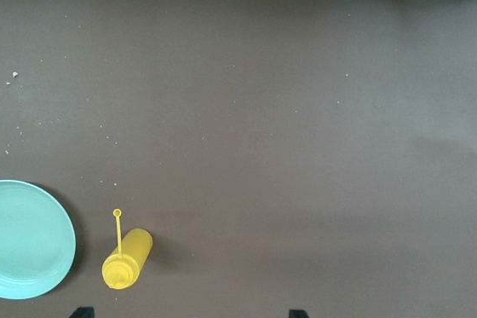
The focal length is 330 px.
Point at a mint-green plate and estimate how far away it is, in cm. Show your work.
Pixel: (11, 234)
Opposite edges: (11, 180), (11, 298)
Apparent size = 298 - 180 = 118 px
Real size ~ 19.7 cm
Distance from the camera = focal length * real size / apparent size = 330 * 19.7 / 118 = 55.1 cm
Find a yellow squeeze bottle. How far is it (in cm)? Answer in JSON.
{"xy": [123, 267], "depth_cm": 41.3}
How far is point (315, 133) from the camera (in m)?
0.556
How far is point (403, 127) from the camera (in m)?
0.564
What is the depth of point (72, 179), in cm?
54.1
